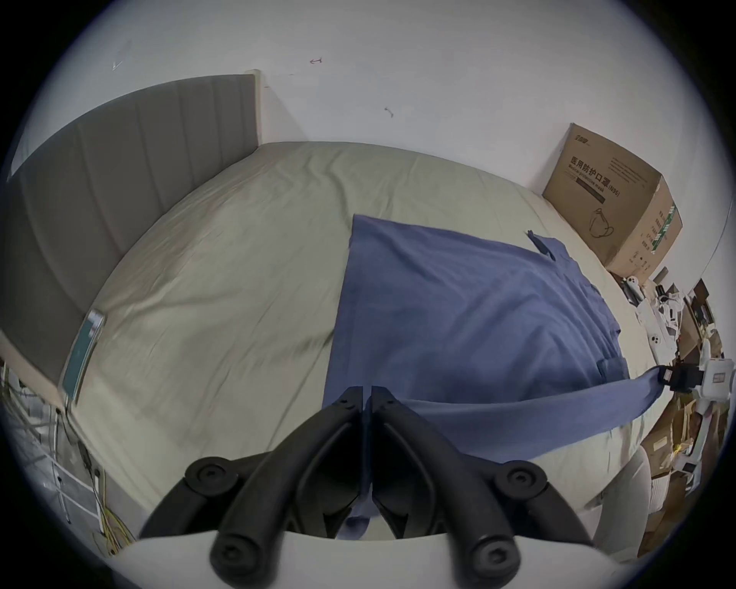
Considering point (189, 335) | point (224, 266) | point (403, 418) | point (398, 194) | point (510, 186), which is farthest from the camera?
point (510, 186)

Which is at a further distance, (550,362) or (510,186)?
(510,186)

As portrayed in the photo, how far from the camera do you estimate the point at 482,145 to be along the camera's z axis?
0.77m

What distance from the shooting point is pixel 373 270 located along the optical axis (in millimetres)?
295

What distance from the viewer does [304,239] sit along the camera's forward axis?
326 mm

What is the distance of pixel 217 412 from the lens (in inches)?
6.10

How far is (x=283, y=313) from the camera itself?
0.24m

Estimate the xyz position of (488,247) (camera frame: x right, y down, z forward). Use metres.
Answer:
(0.234, -0.095, 0.379)

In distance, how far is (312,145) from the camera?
0.73 metres

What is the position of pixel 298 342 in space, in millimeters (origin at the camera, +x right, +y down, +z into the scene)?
(-73, 49, 218)

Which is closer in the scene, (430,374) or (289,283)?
(430,374)

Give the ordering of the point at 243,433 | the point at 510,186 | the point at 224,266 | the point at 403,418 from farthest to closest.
the point at 510,186 > the point at 224,266 > the point at 243,433 > the point at 403,418

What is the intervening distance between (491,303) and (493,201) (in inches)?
18.06

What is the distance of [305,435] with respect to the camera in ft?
0.21

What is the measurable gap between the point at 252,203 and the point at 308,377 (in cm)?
38.9

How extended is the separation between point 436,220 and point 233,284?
0.38 m

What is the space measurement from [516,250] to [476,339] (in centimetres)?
26.7

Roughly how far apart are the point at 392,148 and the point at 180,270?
89.9 cm

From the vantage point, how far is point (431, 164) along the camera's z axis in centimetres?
70.7

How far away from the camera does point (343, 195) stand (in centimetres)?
43.6

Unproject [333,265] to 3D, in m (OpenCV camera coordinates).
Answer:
(-0.048, -0.042, 0.297)

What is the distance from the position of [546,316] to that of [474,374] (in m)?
0.21

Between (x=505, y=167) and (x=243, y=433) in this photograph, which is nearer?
(x=243, y=433)
